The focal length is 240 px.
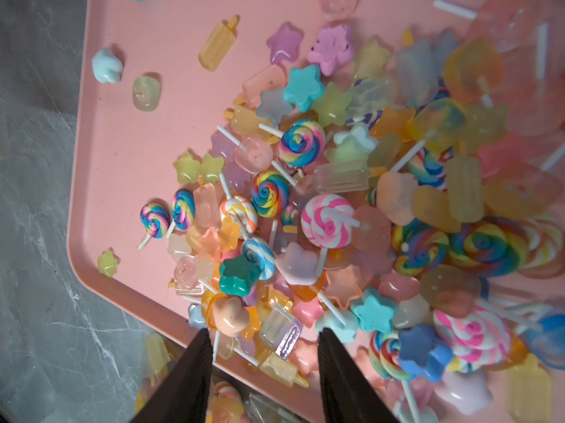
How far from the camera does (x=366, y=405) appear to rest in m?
0.063

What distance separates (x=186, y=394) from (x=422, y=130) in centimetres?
13.6

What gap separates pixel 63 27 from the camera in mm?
197

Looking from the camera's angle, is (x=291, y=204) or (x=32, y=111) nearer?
(x=291, y=204)

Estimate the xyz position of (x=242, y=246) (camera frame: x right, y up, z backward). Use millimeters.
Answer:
(-25, -19, -142)

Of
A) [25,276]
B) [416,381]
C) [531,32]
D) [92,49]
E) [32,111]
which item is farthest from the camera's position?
[25,276]

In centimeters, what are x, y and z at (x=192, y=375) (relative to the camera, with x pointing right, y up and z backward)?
(-2.8, -4.7, -7.1)

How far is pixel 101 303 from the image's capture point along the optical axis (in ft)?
0.709

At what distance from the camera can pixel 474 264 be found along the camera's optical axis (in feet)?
0.372

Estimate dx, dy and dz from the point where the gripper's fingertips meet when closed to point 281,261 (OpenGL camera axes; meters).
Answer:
(0.006, 0.023, -0.036)

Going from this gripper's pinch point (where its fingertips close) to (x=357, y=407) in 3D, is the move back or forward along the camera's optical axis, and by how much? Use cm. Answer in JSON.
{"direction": "back", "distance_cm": 3.4}

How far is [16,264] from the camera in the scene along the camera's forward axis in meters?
0.250

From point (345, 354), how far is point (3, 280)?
0.400m

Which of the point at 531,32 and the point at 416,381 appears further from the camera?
the point at 416,381

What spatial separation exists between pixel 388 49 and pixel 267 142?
79 mm

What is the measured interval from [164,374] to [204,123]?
0.565 ft

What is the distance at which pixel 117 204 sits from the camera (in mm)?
194

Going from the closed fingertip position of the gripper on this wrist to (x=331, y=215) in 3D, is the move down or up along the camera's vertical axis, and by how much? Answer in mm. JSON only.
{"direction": "up", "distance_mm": 47}

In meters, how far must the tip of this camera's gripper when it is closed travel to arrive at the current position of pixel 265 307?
0.060

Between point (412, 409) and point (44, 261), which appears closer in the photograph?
point (412, 409)

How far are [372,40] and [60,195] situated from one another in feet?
0.956

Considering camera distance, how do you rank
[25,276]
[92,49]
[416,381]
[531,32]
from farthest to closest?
[25,276]
[92,49]
[416,381]
[531,32]

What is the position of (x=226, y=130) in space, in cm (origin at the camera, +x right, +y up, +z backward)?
(-3.7, 4.9, -15.1)

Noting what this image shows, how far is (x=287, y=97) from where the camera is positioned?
5.37 inches

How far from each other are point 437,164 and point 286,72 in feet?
0.314

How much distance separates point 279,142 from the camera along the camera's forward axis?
5.33 inches

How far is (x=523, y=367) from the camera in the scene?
5.00 inches
